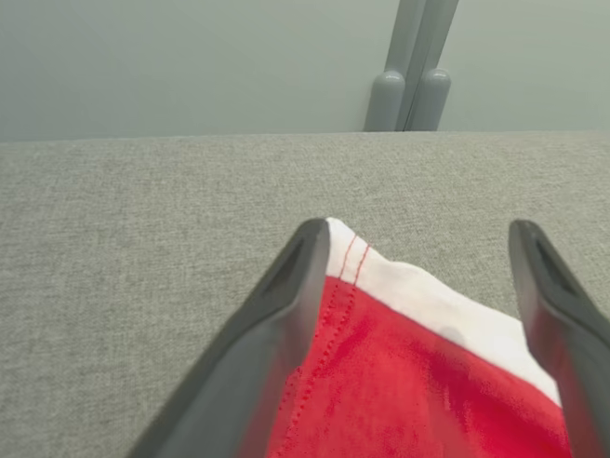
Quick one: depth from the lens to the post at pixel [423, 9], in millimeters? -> approx. 467 millimetres
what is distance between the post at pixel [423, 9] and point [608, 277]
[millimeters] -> approx. 389 millimetres
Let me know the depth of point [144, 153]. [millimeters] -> approx. 215 millimetres
